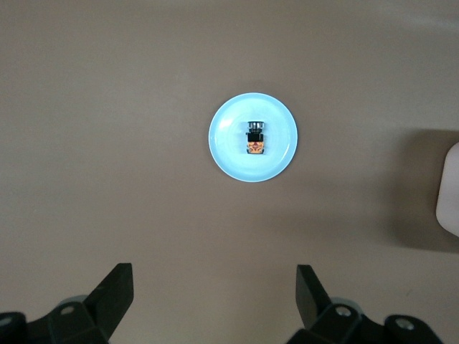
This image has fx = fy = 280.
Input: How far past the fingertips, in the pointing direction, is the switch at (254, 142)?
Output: The switch at (254, 142) is 16.3 inches ahead.
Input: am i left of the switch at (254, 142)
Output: Yes.
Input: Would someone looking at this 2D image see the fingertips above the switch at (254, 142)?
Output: No.
